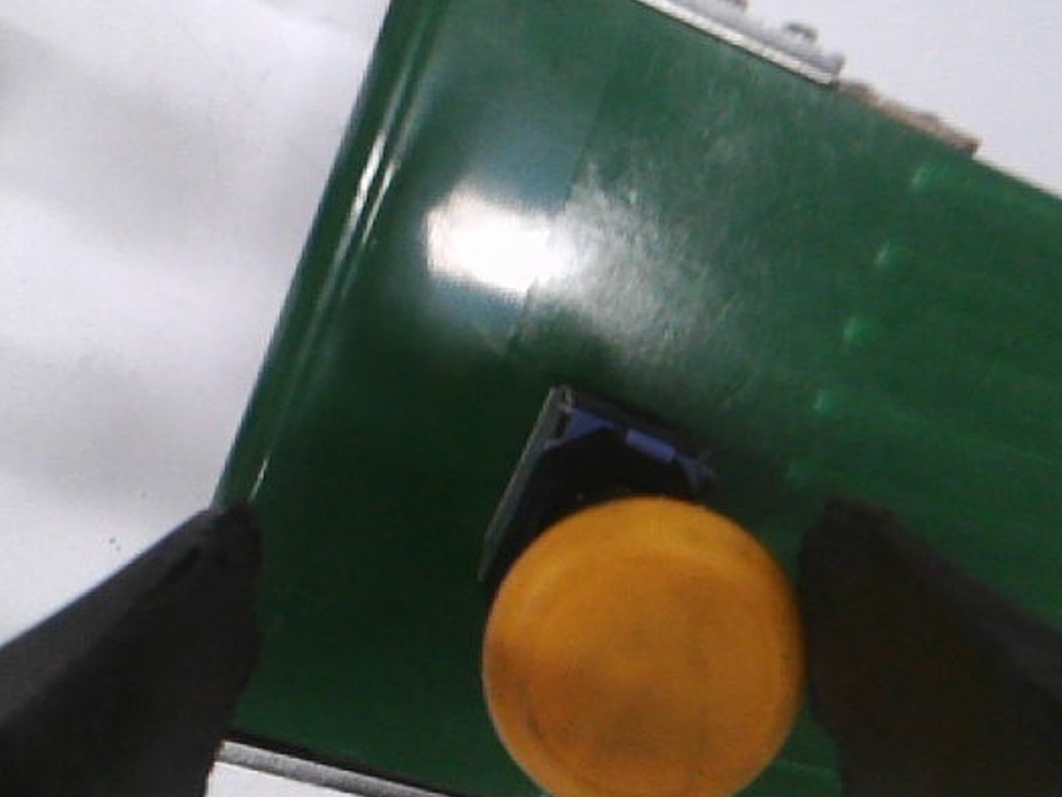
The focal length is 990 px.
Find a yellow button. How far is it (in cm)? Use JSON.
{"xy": [643, 641], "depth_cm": 12.0}
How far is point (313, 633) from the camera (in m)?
0.185
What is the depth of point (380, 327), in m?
0.178
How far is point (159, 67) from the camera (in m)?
0.228
